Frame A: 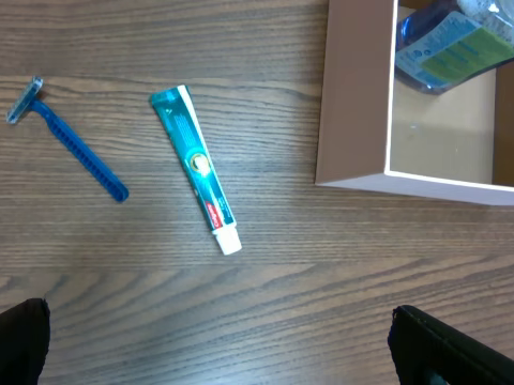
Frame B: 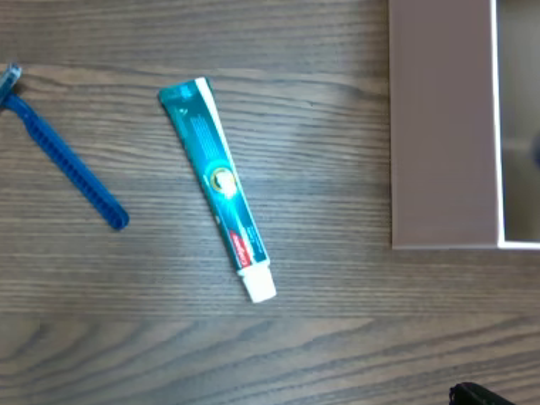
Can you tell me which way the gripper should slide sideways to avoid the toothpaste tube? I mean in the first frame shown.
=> right
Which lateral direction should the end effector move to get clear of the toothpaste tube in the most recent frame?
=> right
